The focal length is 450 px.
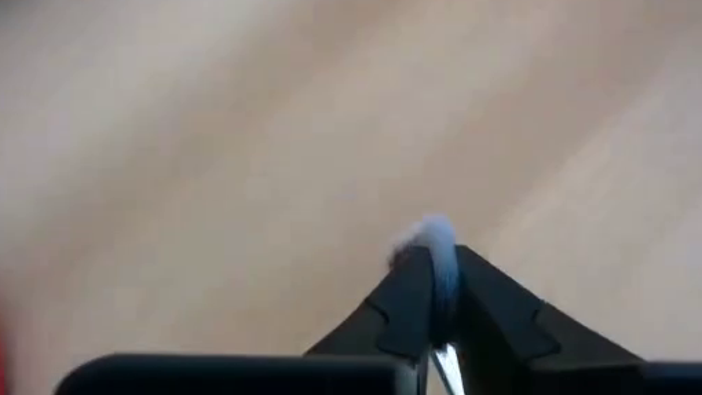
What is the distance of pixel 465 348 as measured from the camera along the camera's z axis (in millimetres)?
74

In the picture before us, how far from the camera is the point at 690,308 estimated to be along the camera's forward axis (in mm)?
167

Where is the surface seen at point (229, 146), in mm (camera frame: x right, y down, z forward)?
(-51, -21, 190)

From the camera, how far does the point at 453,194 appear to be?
0.180 metres

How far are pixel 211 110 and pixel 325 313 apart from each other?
9.7cm

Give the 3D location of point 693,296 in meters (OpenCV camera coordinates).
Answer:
(0.136, 0.040, 0.167)

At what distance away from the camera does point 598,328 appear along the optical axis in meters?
0.167

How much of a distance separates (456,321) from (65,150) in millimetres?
185

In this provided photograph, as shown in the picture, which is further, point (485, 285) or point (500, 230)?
point (500, 230)

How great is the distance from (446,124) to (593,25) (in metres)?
0.083

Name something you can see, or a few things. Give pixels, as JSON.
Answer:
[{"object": "makeup brush", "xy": [430, 241]}]

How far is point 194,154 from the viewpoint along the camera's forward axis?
0.625ft

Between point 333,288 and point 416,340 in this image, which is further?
point 333,288

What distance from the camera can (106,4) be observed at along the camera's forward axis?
8.13 inches

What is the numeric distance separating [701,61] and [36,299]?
0.973 feet

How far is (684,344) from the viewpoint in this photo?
164 mm

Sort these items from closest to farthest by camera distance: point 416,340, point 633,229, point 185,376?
point 185,376 → point 416,340 → point 633,229

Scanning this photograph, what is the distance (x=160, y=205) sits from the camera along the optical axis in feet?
0.614
